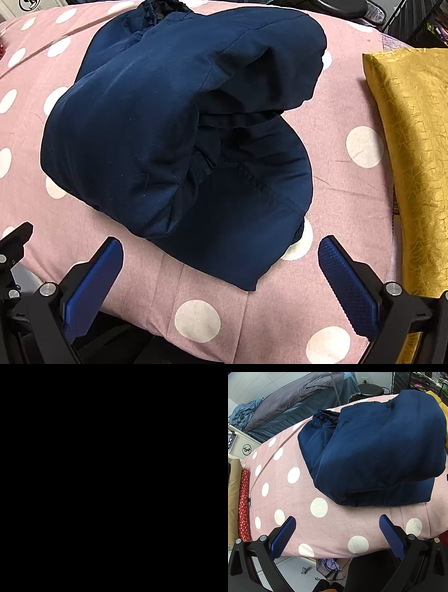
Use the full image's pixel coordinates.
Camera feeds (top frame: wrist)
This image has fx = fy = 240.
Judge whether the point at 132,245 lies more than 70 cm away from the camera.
No
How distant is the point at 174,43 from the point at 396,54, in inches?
Roughly 15.5 in in a straight line.
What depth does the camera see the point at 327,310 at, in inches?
11.7 in, roughly.
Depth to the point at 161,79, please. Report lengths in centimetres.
Roughly 9.3 cm.
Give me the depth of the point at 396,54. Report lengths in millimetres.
I'd estimate 288 mm.
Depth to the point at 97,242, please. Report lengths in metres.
Close to 0.348 m.
